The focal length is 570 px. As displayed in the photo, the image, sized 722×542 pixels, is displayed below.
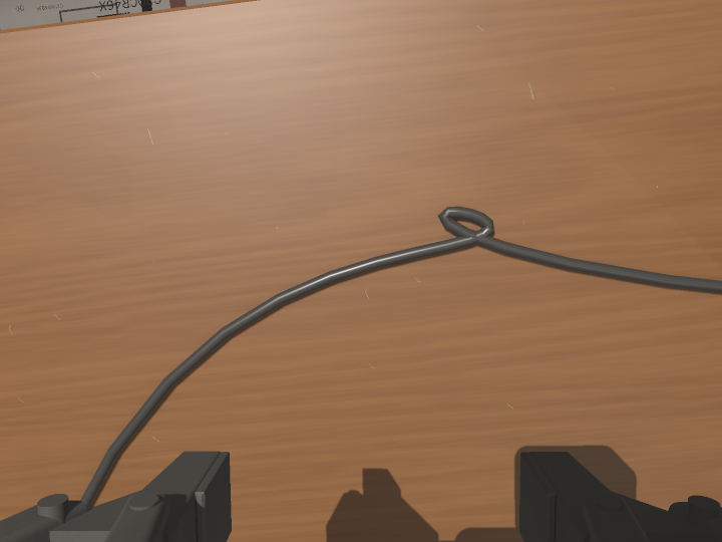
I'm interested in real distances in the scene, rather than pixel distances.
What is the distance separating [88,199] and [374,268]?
12.3 centimetres

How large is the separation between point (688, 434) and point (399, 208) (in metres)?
0.156

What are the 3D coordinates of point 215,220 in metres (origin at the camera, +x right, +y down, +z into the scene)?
(-0.061, -0.021, 0.237)

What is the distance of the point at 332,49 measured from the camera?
0.227 meters

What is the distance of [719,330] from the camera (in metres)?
0.236

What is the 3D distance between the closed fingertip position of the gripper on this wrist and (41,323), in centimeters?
18.9

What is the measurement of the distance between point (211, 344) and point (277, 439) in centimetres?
5.1

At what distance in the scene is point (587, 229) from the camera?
23.3 centimetres

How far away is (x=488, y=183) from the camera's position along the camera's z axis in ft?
0.760

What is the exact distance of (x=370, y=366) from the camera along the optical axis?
0.798ft

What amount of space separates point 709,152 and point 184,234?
0.216 meters

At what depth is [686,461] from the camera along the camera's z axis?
0.244 meters

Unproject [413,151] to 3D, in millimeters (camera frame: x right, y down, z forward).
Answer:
(21, -49, 231)

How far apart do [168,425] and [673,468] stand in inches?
8.62

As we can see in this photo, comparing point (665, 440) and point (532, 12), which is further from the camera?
point (665, 440)

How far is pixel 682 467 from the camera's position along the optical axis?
24.4 cm

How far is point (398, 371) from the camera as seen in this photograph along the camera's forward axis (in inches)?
9.57

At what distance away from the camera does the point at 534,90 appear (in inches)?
8.91

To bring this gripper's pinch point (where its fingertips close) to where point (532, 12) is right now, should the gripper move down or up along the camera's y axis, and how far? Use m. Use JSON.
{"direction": "up", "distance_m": 0.148}

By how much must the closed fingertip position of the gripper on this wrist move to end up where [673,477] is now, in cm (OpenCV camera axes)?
(13.1, 4.2, 12.4)

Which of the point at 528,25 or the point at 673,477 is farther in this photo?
the point at 673,477

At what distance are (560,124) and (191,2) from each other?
3.272 feet

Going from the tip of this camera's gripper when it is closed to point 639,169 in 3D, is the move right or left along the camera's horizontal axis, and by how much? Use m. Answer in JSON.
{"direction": "right", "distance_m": 0.109}

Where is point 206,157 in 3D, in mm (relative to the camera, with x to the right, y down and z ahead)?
(-64, -47, 234)
